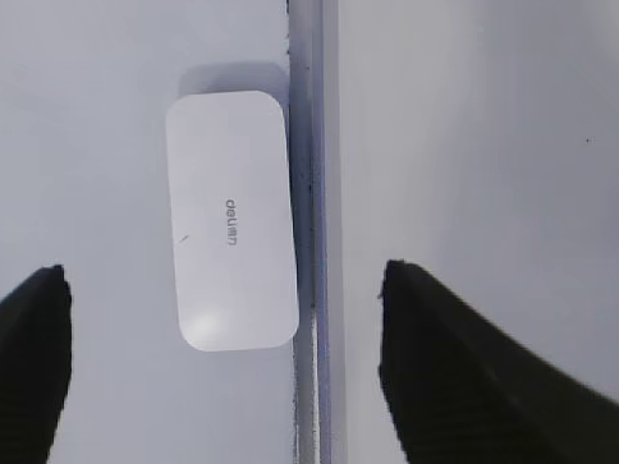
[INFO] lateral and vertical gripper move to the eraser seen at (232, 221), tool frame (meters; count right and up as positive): (0.01, -0.08)
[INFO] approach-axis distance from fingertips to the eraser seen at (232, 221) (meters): 0.18
